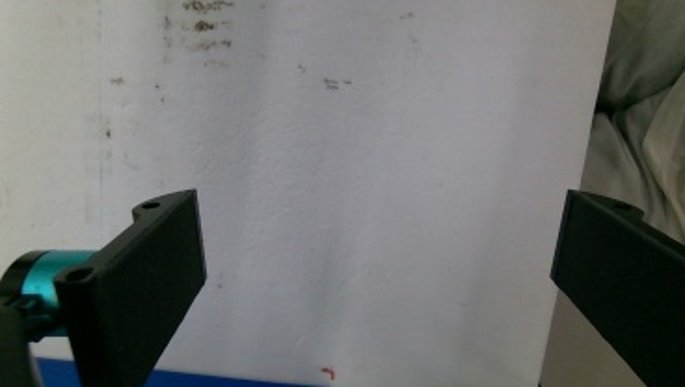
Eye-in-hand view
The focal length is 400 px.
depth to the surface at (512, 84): 24.2 cm.
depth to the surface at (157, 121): 24.1 cm.
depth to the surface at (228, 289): 25.6 cm.
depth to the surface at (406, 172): 24.8 cm.
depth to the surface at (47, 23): 23.2 cm.
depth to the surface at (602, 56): 24.1 cm.
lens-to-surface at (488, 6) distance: 23.5 cm.
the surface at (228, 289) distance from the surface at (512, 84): 21.7 cm.
